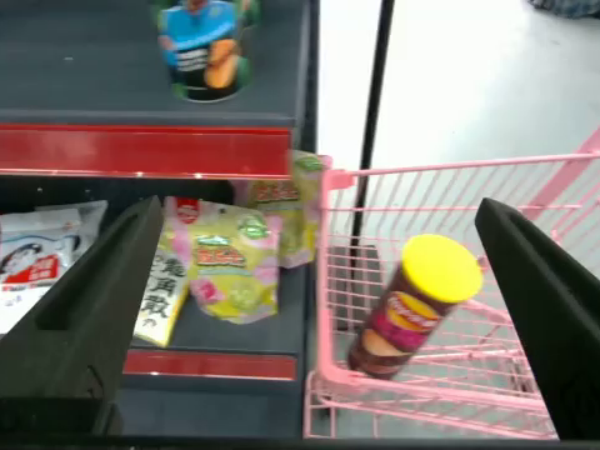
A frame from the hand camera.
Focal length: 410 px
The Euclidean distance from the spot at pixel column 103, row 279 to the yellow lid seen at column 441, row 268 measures 326 mm.
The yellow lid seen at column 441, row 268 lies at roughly 369 mm from the camera.
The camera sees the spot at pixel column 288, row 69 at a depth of 363 mm.
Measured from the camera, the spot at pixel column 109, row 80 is 359 mm away.
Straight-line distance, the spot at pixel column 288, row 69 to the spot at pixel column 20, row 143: 226 mm.
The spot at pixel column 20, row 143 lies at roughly 322 mm from the camera.
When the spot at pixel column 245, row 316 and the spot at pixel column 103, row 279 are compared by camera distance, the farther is the spot at pixel column 245, row 316.
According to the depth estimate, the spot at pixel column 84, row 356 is 76 mm from the camera.
